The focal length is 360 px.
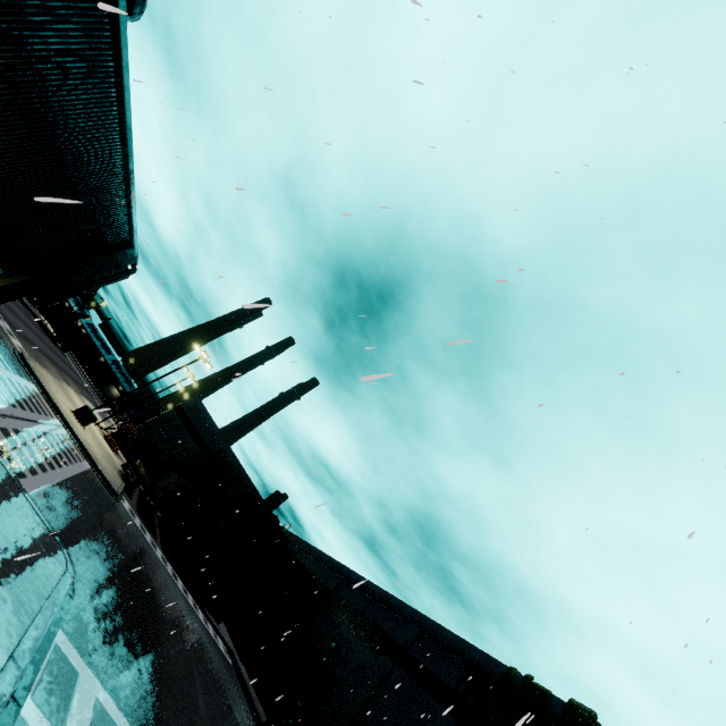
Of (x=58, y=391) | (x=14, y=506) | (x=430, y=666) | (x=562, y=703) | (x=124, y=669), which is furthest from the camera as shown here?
(x=58, y=391)

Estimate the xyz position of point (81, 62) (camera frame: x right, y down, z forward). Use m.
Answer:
(-3.55, -3.78, 4.57)

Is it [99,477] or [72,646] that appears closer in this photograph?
[72,646]

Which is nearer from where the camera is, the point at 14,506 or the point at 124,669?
the point at 14,506

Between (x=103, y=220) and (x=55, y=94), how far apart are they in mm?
3344

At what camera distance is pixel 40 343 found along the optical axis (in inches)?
1508

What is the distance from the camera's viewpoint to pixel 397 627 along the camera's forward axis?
83.3 ft

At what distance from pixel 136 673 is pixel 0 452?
7.31 metres

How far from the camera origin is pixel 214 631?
92.7 ft

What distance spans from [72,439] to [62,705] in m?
19.9

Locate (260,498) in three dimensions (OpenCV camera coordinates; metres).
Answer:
(-14.65, 19.35, 51.81)

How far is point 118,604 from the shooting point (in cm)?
1189

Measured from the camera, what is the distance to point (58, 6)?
3.92m

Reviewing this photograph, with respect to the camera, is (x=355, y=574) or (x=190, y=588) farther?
(x=355, y=574)

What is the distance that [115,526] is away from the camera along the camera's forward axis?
18297 millimetres

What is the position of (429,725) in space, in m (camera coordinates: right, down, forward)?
(3.43, 18.74, 18.77)

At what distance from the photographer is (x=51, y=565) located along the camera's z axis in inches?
327

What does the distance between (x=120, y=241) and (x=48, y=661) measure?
867 cm

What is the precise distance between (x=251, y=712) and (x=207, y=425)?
34.5 m

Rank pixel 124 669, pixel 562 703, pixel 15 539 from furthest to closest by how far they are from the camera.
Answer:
1. pixel 562 703
2. pixel 124 669
3. pixel 15 539

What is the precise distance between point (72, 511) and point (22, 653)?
9621mm

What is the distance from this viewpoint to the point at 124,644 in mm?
10281

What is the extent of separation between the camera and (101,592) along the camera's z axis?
11.1 m
